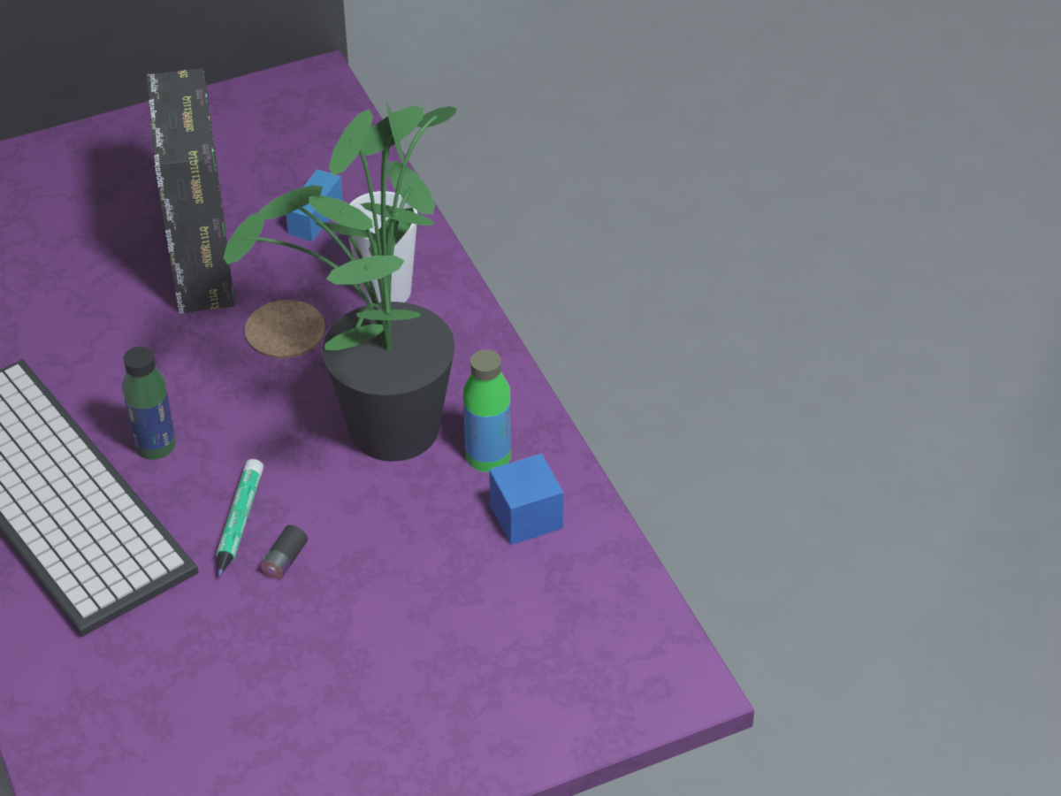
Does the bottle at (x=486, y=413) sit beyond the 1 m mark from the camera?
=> Yep
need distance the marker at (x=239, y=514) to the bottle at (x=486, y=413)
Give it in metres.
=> 0.27
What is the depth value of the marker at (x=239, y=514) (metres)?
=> 2.20
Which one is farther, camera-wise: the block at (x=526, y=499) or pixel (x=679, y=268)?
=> pixel (x=679, y=268)
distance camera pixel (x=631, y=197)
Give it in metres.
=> 3.51
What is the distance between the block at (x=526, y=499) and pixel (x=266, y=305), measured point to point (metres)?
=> 0.44
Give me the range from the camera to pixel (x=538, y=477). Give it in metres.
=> 2.18
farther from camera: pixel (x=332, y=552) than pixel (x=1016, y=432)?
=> Nope
